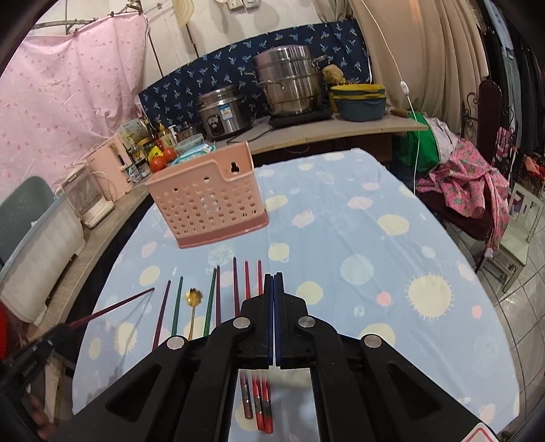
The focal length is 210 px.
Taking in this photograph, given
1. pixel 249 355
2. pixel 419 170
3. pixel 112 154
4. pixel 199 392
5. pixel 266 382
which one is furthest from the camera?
pixel 419 170

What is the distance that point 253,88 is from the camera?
3.413 feet

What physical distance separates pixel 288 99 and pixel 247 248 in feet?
2.375

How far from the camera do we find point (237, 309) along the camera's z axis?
0.258 metres

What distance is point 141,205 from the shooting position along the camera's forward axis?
2.051ft

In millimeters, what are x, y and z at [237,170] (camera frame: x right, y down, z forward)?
(-68, -107, 377)

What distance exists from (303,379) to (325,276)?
13.6 cm

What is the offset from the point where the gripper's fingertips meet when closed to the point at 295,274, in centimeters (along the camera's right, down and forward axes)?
(2.8, 2.6, 15.5)

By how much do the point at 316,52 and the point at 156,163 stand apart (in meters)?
1.050

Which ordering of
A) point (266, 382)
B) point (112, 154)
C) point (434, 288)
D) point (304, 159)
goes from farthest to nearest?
point (112, 154), point (304, 159), point (434, 288), point (266, 382)

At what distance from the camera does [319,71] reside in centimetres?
81.9

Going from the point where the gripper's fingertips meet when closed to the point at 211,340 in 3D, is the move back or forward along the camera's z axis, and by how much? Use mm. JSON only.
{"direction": "back", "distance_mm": 64}

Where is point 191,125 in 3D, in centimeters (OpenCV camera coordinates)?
(-49.1, -61.8, 109.2)

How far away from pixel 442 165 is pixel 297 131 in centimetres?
67.5

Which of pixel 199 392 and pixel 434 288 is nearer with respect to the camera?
pixel 199 392

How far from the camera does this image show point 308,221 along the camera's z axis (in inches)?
14.23

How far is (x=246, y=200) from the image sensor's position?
1.152 ft

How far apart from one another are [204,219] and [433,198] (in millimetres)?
900

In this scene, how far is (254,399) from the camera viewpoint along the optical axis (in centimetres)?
16.4

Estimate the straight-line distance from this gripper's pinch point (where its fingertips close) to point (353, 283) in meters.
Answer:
0.159

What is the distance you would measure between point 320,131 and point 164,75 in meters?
1.187

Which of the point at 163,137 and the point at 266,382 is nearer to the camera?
the point at 266,382

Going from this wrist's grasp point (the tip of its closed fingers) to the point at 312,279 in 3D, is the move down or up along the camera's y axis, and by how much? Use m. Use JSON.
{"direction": "down", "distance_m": 0.031}

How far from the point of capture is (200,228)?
36.6cm

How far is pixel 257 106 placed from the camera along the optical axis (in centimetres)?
113.2

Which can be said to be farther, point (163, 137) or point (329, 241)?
point (163, 137)

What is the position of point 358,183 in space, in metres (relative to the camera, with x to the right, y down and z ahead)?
(0.181, -0.097, 0.423)
